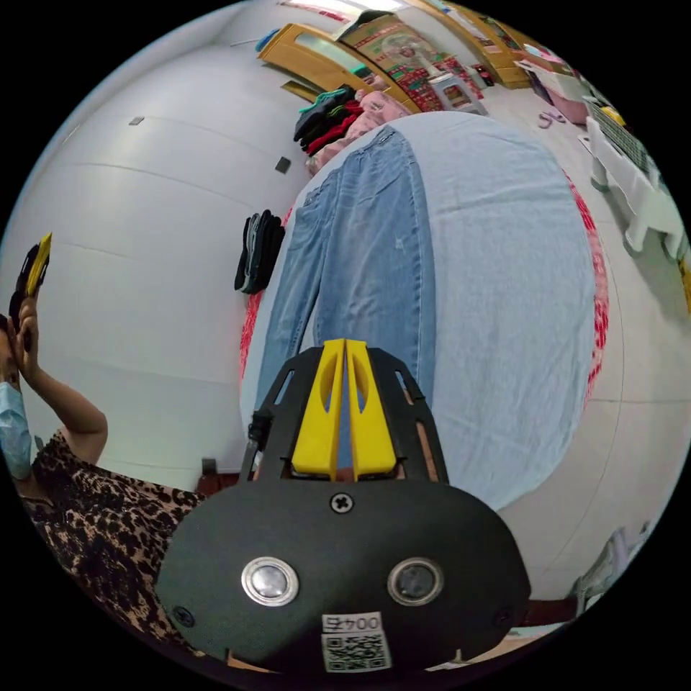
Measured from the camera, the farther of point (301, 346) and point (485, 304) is point (301, 346).
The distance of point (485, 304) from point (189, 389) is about 1337 millimeters.
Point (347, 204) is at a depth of 435 millimeters.
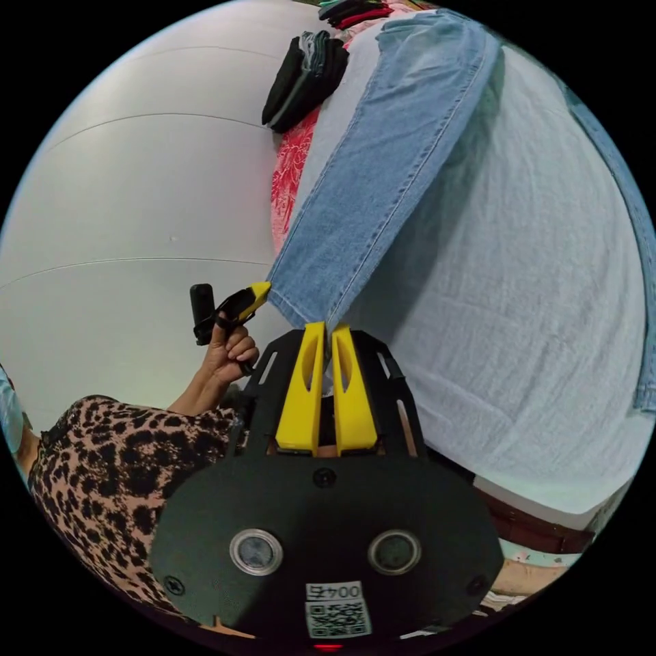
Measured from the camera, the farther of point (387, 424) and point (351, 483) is point (387, 424).
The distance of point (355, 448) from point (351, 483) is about 17 millimeters.
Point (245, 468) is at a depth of 45 millimeters.
